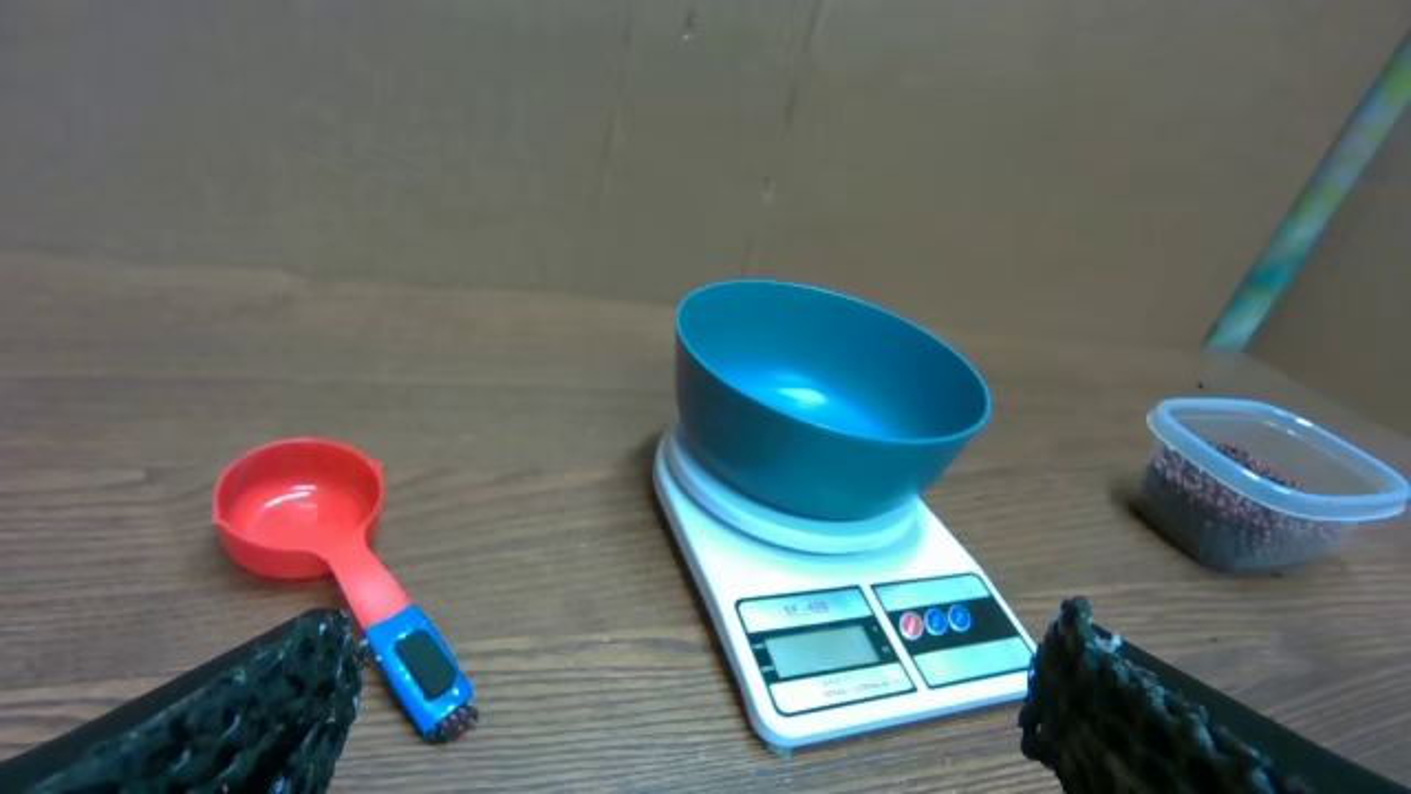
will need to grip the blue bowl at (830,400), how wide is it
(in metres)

0.136 metres

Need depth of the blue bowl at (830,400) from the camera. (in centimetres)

44.8 centimetres

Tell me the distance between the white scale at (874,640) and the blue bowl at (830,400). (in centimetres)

16.7 centimetres

